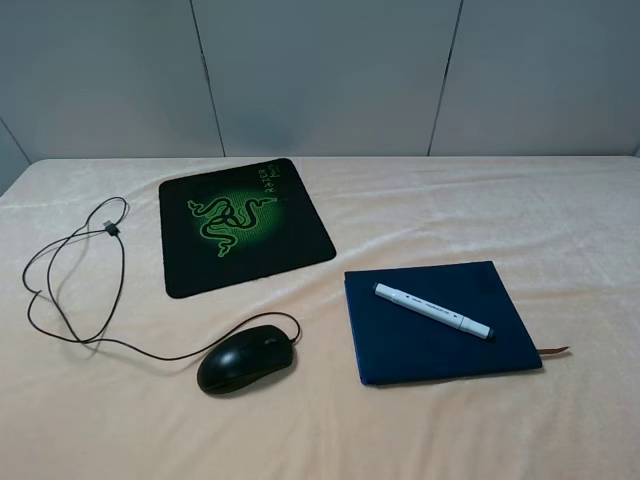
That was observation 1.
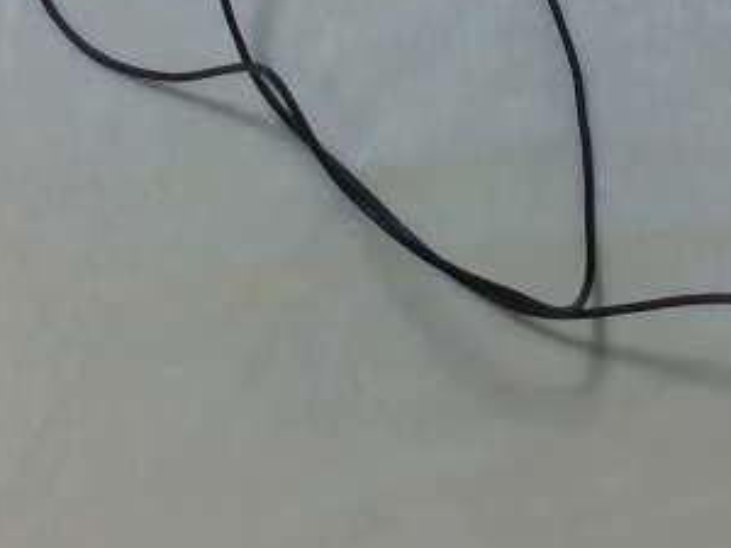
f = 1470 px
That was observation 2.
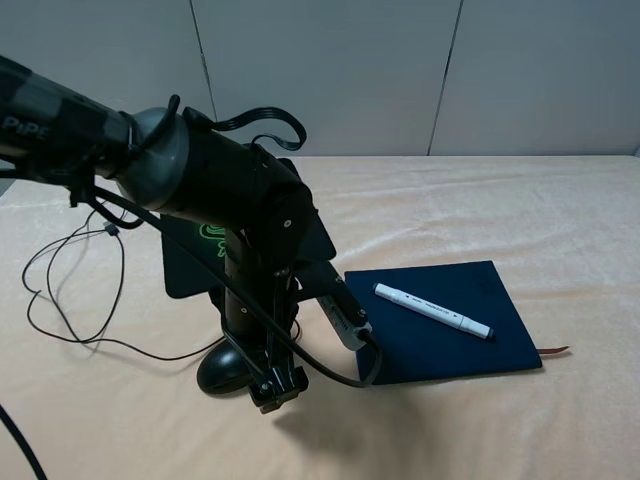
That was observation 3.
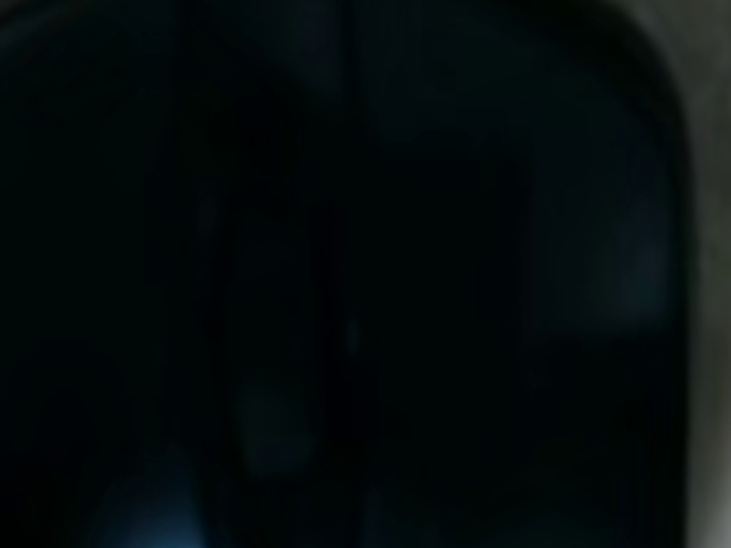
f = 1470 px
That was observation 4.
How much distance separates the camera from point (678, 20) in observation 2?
16.3in

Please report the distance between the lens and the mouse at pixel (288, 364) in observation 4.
4.2in

